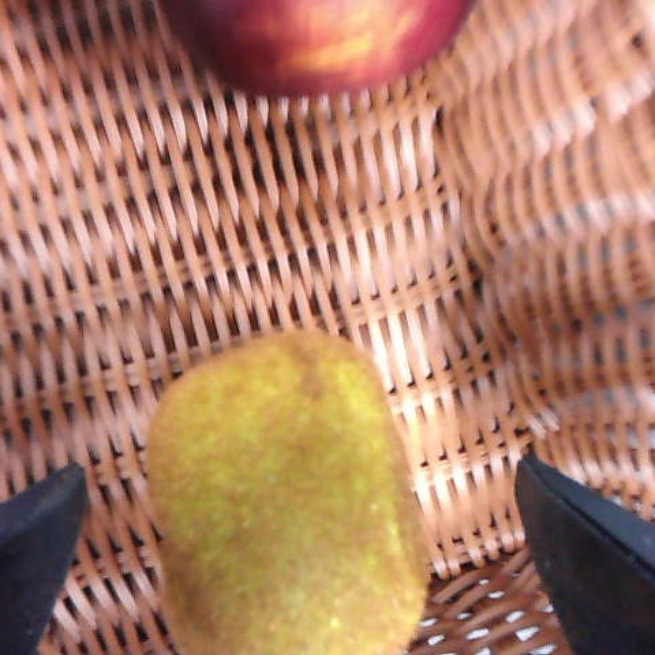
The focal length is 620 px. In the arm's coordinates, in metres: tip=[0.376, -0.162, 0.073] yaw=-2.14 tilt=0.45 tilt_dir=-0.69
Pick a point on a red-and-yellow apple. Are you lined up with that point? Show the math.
Red-and-yellow apple: at (315, 34)
Spot straight below the gripper: (308, 477)
Offset right in the picture: about 0.001 m
Offset up in the picture: about 0.085 m
Picture right, in the arm's axes = (cos(yaw), sin(yaw)) = (cos(-2.14), sin(-2.14)) = (-0.539, -0.842)
Picture up, in the arm's axes = (-sin(yaw), cos(yaw)) = (0.842, -0.539)
Move = offset right * picture right + offset up * picture up = 0.001 * (-0.539, -0.842) + 0.085 * (0.842, -0.539) = (0.071, -0.047) m
New position = tip + move = (0.376, -0.162) + (0.071, -0.047) = (0.447, -0.209) m
Length of the move = sqrt(0.071^2 + (-0.047)^2) = 0.085 m
Lined up (within 0.02 m)? 0.085 >= 0.02, so no
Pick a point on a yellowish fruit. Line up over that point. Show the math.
Yellowish fruit: at (287, 498)
Spot straight below the gripper: (308, 477)
Offset right in the picture: about -0.005 m
Offset up in the picture: about -0.002 m
Picture right, in the arm's axes = (cos(yaw), sin(yaw)) = (cos(-2.14), sin(-2.14)) = (-0.539, -0.842)
Picture up, in the arm's axes = (-sin(yaw), cos(yaw)) = (0.842, -0.539)
Move = offset right * picture right + offset up * picture up = -0.005 * (-0.539, -0.842) + (-0.002) * (0.842, -0.539) = (0.001, 0.005) m
New position = tip + move = (0.376, -0.162) + (0.001, 0.005) = (0.377, -0.157) m
Length of the move = sqrt(0.001^2 + 0.005^2) = 0.005 m
Lined up before the move (within 0.02 m)? 0.005 < 0.02, so yes
